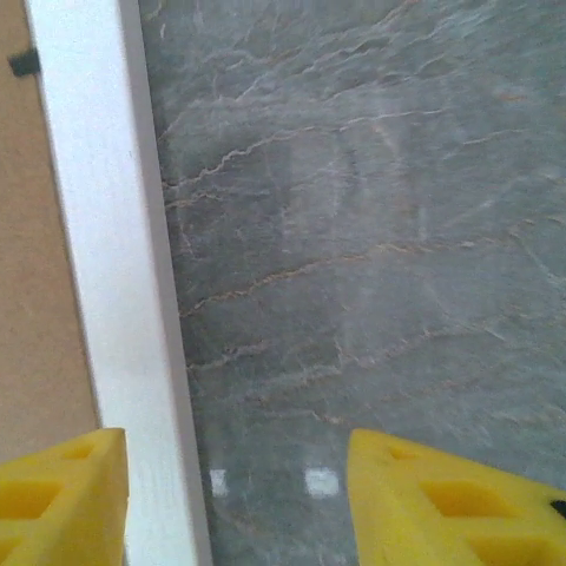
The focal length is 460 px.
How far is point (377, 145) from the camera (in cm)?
12.4
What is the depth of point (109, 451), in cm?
8.0
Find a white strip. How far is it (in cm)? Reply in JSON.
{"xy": [89, 40], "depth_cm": 10.8}
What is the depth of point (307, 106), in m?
0.12
